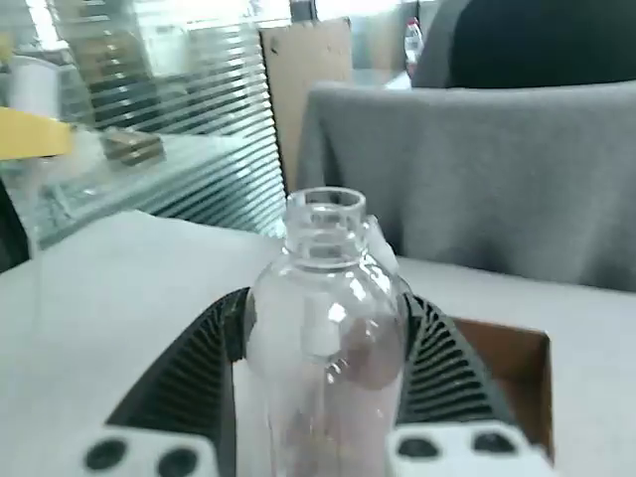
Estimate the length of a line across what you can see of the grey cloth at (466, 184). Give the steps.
Actual size ≈ 21.5 cm
Opposite edges: (466, 90), (466, 265)
Size in pixels = 265 - 90 = 175 px
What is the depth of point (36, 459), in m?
0.348
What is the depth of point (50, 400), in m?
0.405
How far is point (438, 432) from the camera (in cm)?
7.7
